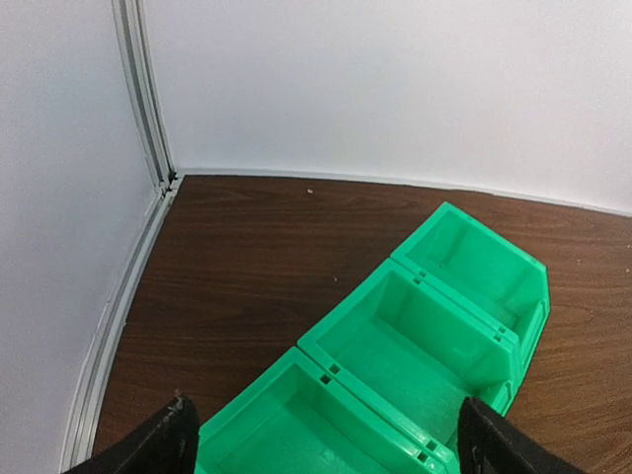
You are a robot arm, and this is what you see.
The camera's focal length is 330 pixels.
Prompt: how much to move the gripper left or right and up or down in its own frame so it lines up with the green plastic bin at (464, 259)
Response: 16.4 cm right and 8.1 cm down

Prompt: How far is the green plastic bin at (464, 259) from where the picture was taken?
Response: approximately 37.4 cm

